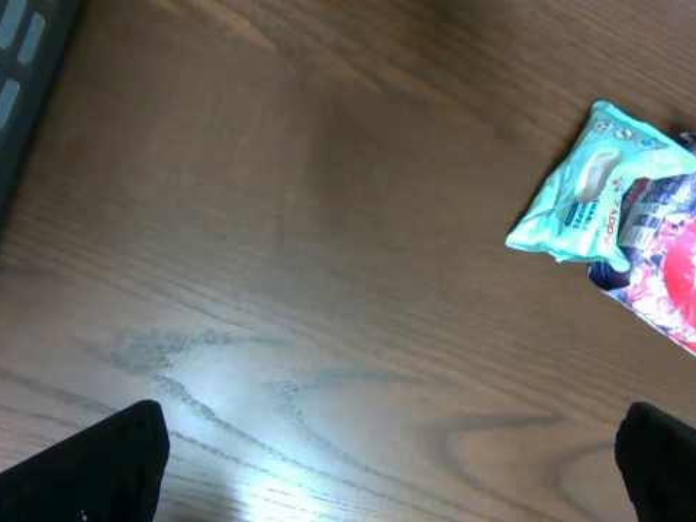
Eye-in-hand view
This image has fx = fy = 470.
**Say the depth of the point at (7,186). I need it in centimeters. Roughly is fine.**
I'd say 30 centimeters.

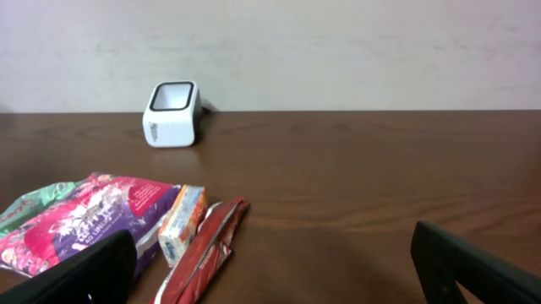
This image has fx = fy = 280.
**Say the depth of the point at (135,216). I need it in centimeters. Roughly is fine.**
I'd say 27 centimeters.

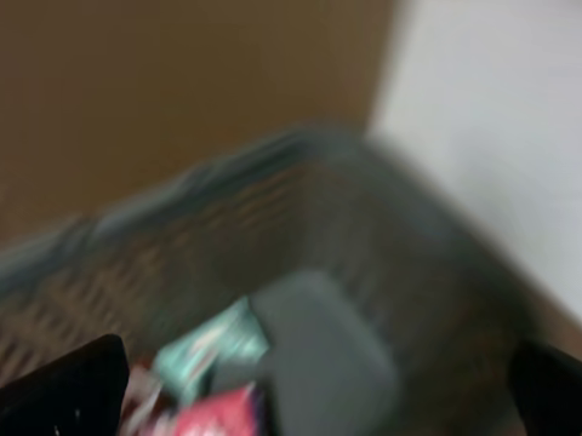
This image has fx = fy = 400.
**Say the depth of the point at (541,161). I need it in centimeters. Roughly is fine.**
I'd say 48 centimeters.

